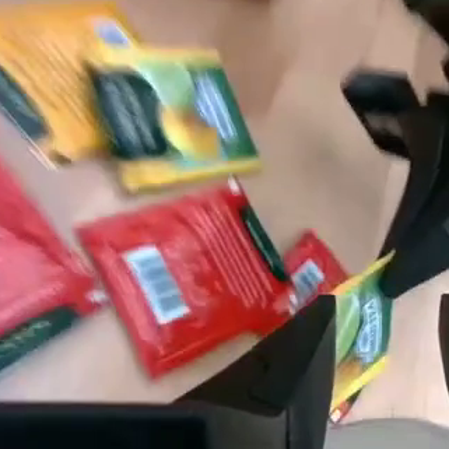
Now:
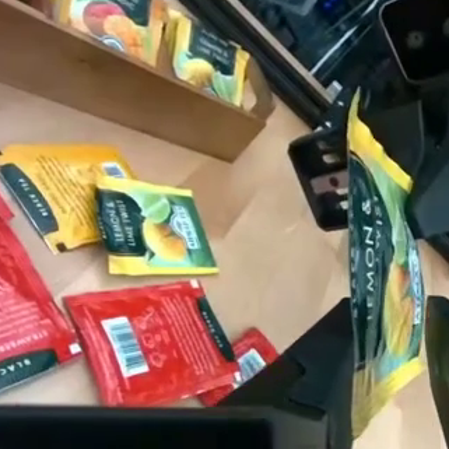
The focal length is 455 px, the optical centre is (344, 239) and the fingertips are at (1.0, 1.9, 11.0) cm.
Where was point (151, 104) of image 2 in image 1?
out of view
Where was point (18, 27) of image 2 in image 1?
out of view
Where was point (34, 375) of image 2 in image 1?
[54, 338]
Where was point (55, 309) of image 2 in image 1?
[65, 250]
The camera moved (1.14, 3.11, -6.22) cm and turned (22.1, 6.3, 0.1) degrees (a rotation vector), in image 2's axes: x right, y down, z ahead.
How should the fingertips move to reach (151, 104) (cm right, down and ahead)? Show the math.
Same point in image 1: out of view, so can't triangulate
Depth by eye ≈ 30.7 cm
Right of the camera = (x - centre x) * depth / focal length = (151 - 344) * 30.7 / 455 = -13.0 cm
Down from the camera = (y - centre y) * depth / focal length = (104 - 239) * 30.7 / 455 = -9.1 cm
Offset = (right, down, depth) - fingertips = (-13.0, -9.1, 30.7) - (1.0, 1.9, 11.0) = (-14.0, -11.0, 19.7) cm
Between the fingers? no
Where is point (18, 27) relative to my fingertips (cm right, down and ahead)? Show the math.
Same point in image 1: out of view, so can't triangulate
Depth by eye ≈ 24.3 cm
Right of the camera ≈ -17.7 cm
Down from the camera ≈ -11.5 cm
Offset = (right, down, depth) - fingertips = (-17.7, -11.5, 24.3) - (1.0, 1.9, 11.0) = (-18.7, -13.4, 13.3) cm
Between the fingers? no
